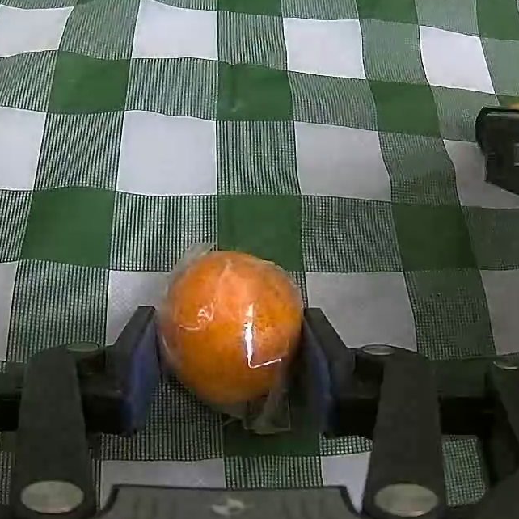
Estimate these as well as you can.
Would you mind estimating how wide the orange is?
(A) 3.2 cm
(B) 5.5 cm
A
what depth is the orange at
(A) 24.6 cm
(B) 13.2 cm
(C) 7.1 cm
B
